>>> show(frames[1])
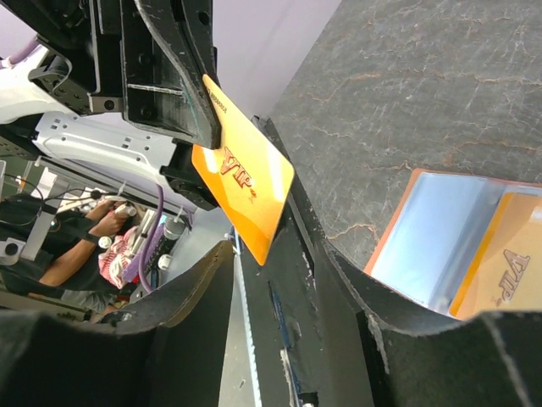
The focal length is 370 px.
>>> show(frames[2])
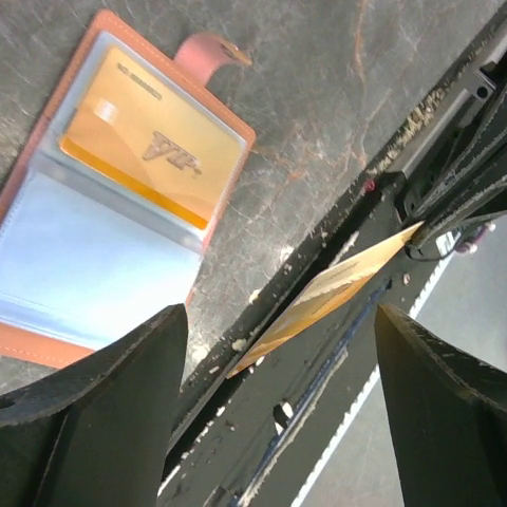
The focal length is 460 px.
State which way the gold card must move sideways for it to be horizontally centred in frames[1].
left
